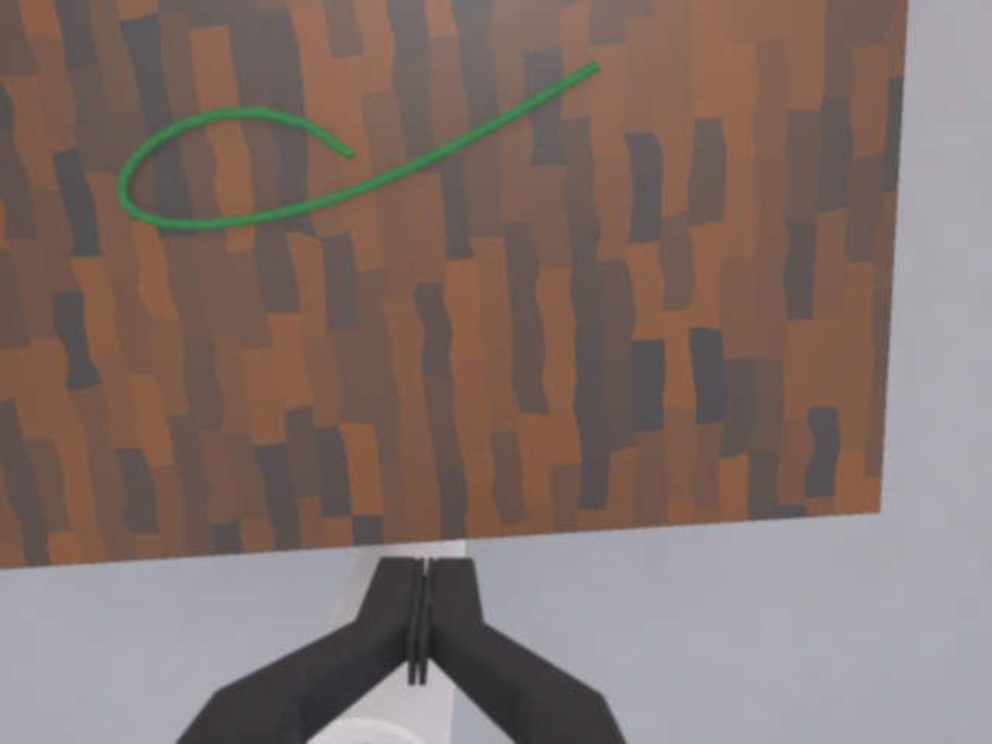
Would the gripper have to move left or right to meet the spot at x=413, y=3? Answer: left
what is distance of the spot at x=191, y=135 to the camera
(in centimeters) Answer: 39.5 cm
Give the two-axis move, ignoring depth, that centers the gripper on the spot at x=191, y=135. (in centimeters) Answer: left: 12.1 cm and up: 6.8 cm
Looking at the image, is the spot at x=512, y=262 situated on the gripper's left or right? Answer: right
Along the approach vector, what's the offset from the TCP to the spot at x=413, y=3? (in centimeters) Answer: 26.2 cm
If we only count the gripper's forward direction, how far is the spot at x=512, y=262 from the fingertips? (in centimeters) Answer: 25.6 cm
